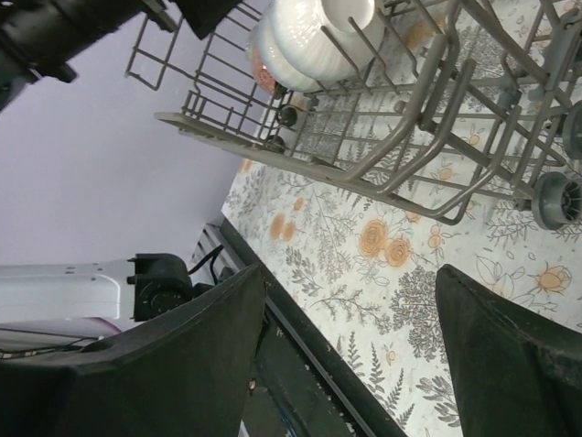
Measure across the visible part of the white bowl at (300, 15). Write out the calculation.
Real size ≈ 10.3 cm
Edge pixels: (275, 39), (382, 39)
Apparent size = 382 − 275 = 107 px
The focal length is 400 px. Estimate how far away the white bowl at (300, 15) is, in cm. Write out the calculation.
Distance from the camera = focal length × real size ÷ apparent size = 400 × 10.3 ÷ 107 = 38.5 cm
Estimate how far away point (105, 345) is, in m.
0.075
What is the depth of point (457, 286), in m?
0.118
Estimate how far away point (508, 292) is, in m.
0.269
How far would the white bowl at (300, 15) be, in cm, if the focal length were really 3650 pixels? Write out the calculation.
Distance from the camera = focal length × real size ÷ apparent size = 3650 × 10.3 ÷ 107 = 351.4 cm
